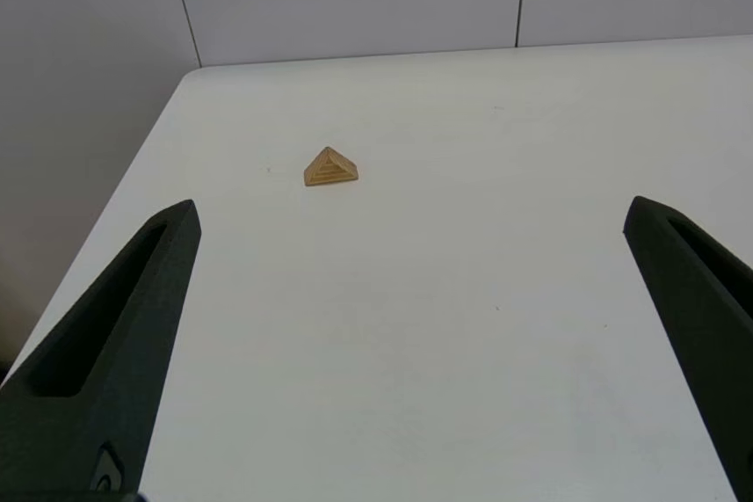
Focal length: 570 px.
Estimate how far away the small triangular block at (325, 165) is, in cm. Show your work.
Real size ≈ 4.2 cm
Edges: (305, 168), (352, 162)
Size in the image = √((352 − 305)² + (168 − 162)²) = 47 px
Distance from the camera = focal length × real size / size in the image = 570 × 4.2 / 47 = 50.9 cm
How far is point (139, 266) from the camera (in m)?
0.099
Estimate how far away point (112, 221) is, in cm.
48.3
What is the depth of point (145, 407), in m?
0.086
